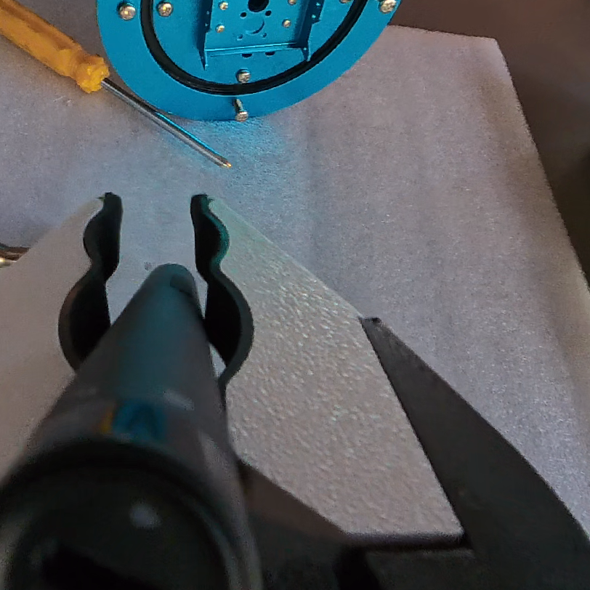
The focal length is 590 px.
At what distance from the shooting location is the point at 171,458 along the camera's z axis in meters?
0.052

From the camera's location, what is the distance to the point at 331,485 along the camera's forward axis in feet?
0.241

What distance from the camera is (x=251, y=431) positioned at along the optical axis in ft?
0.256

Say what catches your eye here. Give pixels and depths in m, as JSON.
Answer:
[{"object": "dark pen-shaped driver", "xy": [148, 388], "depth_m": 0.068}, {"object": "yellow-handled screwdriver", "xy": [50, 48], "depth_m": 0.243}]

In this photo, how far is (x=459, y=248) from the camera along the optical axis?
10.17 inches

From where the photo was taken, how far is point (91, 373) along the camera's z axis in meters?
0.070
